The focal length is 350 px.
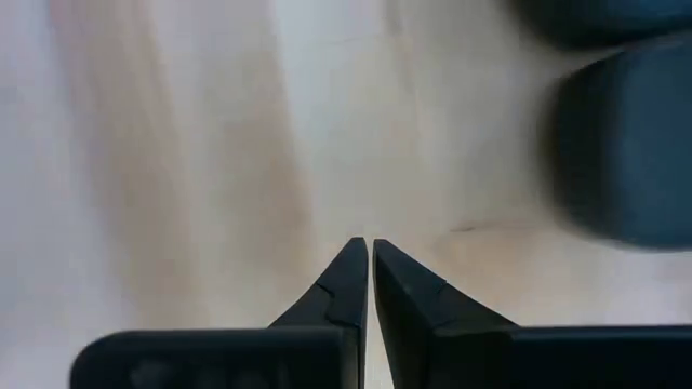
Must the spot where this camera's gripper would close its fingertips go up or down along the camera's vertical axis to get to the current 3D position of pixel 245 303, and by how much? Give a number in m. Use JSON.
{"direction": "down", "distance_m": 0.023}

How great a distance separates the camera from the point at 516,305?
14.6cm

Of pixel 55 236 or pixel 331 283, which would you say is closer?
pixel 331 283

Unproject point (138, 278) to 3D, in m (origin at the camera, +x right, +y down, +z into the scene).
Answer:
(-0.076, 0.031, 0.129)

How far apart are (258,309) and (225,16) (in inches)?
4.36

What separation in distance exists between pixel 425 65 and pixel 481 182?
0.171ft

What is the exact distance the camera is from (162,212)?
0.129 m

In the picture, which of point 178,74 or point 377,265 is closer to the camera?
point 377,265

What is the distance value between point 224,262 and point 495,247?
10.7cm

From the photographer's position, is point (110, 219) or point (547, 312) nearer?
point (110, 219)

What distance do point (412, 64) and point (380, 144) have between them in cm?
3.5

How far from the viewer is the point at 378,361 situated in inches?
5.55

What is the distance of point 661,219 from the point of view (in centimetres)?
12.5

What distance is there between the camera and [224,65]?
130 millimetres

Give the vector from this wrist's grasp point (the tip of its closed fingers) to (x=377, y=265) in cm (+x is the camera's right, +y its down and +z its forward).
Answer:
(-0.2, 0.0, -1.6)

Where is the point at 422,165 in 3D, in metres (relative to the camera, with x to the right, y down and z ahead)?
(0.031, -0.012, 0.141)

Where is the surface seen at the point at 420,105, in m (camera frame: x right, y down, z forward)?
(0.030, -0.036, 0.140)

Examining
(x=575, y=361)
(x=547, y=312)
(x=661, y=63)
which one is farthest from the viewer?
(x=547, y=312)

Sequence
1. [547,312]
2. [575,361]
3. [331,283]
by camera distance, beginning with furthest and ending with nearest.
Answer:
[547,312]
[331,283]
[575,361]

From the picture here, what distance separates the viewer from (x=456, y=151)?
0.142 meters

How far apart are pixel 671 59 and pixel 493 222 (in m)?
0.081

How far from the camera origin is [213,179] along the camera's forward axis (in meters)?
0.131

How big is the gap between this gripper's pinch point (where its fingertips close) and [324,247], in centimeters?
3.3

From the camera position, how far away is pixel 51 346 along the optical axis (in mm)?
125

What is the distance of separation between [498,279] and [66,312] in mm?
165

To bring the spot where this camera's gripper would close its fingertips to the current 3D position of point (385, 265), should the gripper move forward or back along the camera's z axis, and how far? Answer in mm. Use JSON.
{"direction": "back", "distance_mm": 22}

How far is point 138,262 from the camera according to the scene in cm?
12.8
